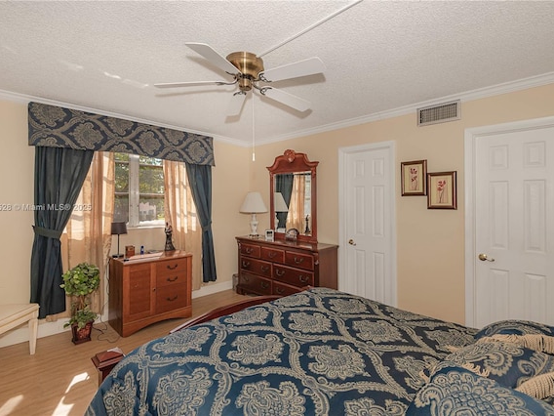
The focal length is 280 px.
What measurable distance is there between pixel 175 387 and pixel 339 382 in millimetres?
667

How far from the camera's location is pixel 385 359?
1.31 meters

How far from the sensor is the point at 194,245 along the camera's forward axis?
14.2 ft

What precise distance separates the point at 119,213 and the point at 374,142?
339cm

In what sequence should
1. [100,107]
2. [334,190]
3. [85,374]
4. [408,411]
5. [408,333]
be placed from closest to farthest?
[408,411], [408,333], [85,374], [100,107], [334,190]

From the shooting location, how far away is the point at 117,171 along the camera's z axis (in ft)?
12.0

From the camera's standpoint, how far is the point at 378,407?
1.00 metres

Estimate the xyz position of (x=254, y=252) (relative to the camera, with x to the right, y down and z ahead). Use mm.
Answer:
(-353, 689, 4393)

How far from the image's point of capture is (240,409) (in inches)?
39.7

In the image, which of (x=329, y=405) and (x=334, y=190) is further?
(x=334, y=190)

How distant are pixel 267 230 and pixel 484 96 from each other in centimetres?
318

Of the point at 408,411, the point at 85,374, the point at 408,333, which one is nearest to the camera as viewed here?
the point at 408,411

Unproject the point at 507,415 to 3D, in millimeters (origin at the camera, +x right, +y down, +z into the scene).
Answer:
(556, 499, 677)

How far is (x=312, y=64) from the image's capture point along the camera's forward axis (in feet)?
5.39

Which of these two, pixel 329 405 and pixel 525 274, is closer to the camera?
pixel 329 405

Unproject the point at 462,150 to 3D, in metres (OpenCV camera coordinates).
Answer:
(1.90, -0.58, 2.87)

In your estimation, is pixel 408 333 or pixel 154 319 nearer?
pixel 408 333

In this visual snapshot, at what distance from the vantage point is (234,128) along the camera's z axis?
4138 mm

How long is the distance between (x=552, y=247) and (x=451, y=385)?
254 centimetres

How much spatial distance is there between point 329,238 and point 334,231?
131 millimetres

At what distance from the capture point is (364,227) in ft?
12.1

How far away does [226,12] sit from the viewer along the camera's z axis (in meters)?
1.62

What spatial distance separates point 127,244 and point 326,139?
3.06 m
